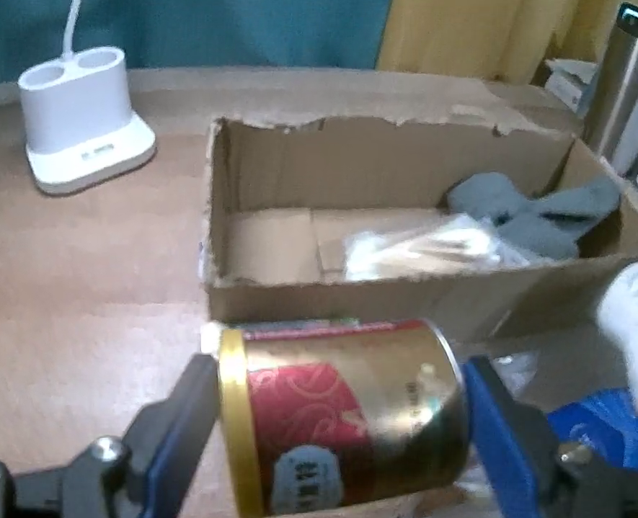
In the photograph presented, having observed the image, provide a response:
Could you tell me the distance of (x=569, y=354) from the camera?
228mm

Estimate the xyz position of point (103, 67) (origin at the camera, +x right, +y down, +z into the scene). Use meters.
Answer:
(-0.168, -0.146, 0.289)

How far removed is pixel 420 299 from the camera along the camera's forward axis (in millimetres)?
190

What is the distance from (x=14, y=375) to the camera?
185mm

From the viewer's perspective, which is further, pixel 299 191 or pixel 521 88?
pixel 521 88

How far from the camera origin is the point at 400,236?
0.211m

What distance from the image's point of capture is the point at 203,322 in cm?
22.6

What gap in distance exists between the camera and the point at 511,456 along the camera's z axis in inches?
2.97

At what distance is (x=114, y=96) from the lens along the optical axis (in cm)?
31.1

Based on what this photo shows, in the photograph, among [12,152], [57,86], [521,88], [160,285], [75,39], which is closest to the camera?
[160,285]

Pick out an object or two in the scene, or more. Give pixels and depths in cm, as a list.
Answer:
- gold can (344,421): 9.8 cm

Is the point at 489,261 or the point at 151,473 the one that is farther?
the point at 489,261

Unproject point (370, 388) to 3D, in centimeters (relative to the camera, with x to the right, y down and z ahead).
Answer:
(1.2, 3.1, 10.3)

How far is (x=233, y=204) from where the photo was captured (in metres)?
0.276

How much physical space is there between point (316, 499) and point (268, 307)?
8.9cm

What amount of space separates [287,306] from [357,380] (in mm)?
76

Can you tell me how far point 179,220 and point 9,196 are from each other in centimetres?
14.9

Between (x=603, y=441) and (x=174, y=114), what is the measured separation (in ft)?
1.352
